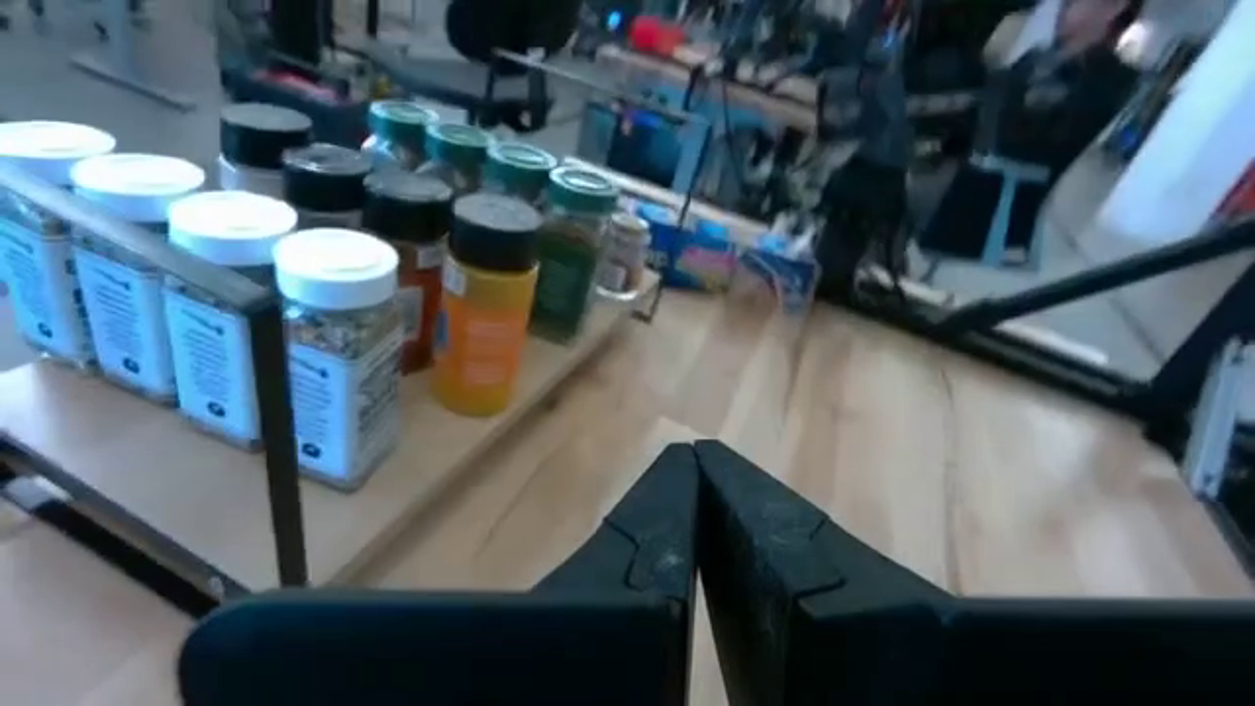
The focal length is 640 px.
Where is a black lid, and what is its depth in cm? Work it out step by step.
Location: (495, 218)
Edge pixels: (453, 227), (537, 237)
Apparent size = √((537 - 453)² + (237 - 227)²) = 85 px
Real size ≈ 3.8 cm
Distance from the camera = focal length · real size / apparent size = 640 · 3.8 / 85 = 28.6 cm
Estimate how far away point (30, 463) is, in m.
0.265
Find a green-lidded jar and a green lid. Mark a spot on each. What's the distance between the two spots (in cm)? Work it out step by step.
Green-lidded jar: at (520, 165), depth ≈ 37.5 cm
Green lid: at (581, 189), depth ≈ 36.9 cm
Offset across the image ≈ 4.0 cm
Depth offset = 37.5 - 36.9 = 0.6 cm
Distance = √(offset across the image² + depth offset²) = √(4.0² + 0.6²) = 4.0 cm
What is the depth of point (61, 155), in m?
0.254
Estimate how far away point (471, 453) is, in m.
0.331
